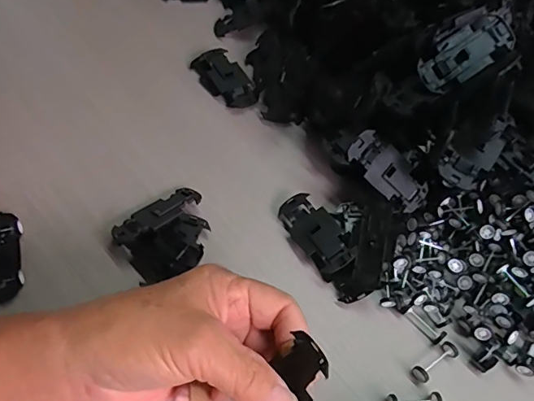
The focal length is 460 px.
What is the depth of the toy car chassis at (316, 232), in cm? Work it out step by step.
Endpoints: (290, 197), (348, 265)
True size ≈ 6.2 cm
Apparent size = √((348 − 290)² + (265 − 197)²) = 89 px
Distance from the camera = focal length × true size / apparent size = 460 × 6.2 / 89 = 32.0 cm
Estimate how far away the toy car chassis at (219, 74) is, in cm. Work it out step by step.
Endpoints: (202, 53), (246, 108)
True size ≈ 5.9 cm
Apparent size = √((246 − 202)² + (108 − 53)²) = 70 px
Distance from the camera = focal length × true size / apparent size = 460 × 5.9 / 70 = 38.8 cm
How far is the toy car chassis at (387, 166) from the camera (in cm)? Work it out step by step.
Endpoints: (354, 140), (423, 202)
True size ≈ 6.4 cm
Apparent size = √((423 − 354)² + (202 − 140)²) = 93 px
Distance from the camera = focal length × true size / apparent size = 460 × 6.4 / 93 = 31.7 cm
